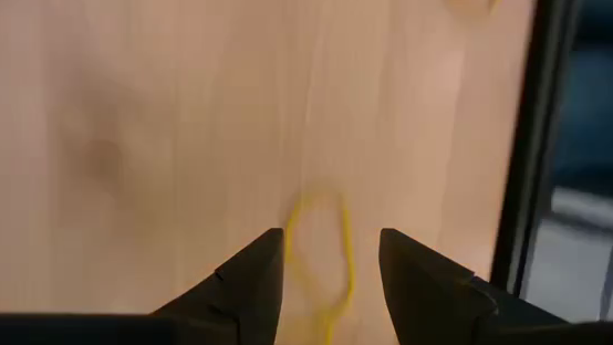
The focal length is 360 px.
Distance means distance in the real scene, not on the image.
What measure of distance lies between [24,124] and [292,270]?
5.00 inches

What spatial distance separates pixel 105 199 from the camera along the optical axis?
5.60 inches

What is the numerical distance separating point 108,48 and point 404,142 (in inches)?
5.56

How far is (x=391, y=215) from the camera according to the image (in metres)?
0.192

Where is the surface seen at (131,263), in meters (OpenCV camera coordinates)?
(-0.075, 0.039, 0.149)

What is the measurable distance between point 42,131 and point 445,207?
19.6 centimetres

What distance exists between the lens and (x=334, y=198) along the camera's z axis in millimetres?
179

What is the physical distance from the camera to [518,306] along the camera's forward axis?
62 millimetres

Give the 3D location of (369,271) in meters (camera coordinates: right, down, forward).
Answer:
(0.034, 0.054, 0.192)

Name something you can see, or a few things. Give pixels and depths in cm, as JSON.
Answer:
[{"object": "wooden tabletop", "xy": [107, 113], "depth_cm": 13.9}]

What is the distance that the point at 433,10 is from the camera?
0.604ft

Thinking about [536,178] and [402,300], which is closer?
[402,300]

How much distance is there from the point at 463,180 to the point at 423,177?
29 mm

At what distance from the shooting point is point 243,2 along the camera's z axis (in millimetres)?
151

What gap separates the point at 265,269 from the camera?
0.075 metres

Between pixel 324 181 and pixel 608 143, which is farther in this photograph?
pixel 608 143

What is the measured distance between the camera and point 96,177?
5.52 inches

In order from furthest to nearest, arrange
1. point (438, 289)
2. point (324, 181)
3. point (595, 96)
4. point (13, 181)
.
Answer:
point (595, 96) → point (324, 181) → point (13, 181) → point (438, 289)
